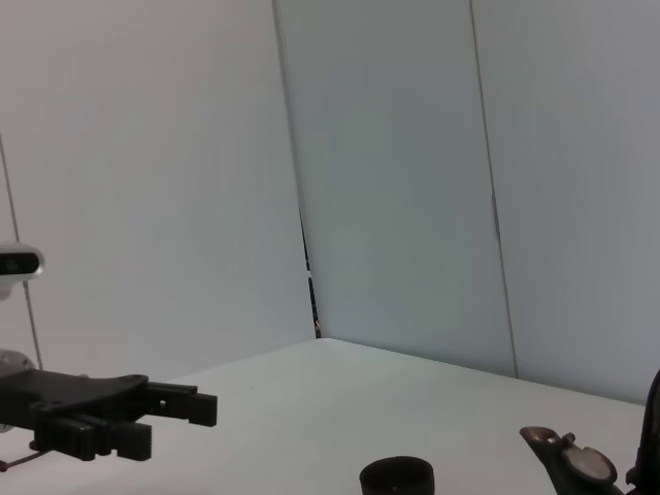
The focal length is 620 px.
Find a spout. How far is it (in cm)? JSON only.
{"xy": [546, 449], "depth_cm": 30.3}
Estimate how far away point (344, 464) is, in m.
0.53
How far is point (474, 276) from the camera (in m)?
0.71
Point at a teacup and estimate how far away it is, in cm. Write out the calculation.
Location: (397, 477)
Edge pixels: (360, 475), (433, 475)
Span in the image = 433 − 360 = 73 px
Real span ≈ 5.3 cm
Depth = focal length × real span ÷ span in the image = 620 × 5.3 ÷ 73 = 45.0 cm
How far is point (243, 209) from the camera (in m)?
0.93
